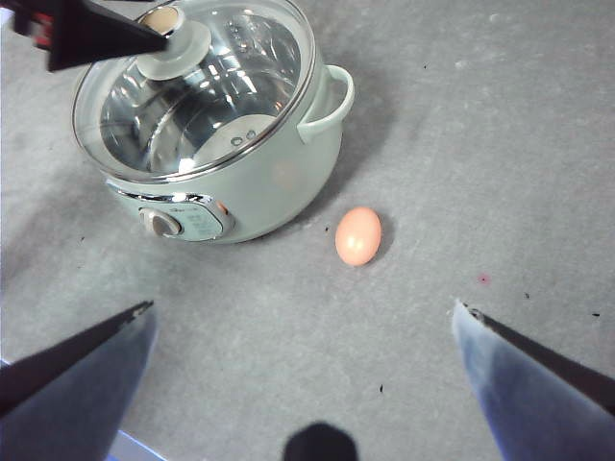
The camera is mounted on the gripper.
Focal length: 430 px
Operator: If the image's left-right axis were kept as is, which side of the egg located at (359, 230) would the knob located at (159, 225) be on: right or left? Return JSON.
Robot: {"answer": "left"}
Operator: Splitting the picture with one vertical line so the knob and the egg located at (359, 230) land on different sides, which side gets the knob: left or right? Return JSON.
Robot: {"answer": "left"}
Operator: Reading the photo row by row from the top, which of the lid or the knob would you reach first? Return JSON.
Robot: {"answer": "the lid"}
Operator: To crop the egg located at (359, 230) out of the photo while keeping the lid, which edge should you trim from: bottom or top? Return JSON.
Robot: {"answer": "bottom"}
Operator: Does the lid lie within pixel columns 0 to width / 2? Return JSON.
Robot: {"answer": "yes"}
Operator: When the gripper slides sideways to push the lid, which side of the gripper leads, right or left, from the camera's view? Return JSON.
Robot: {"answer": "left"}
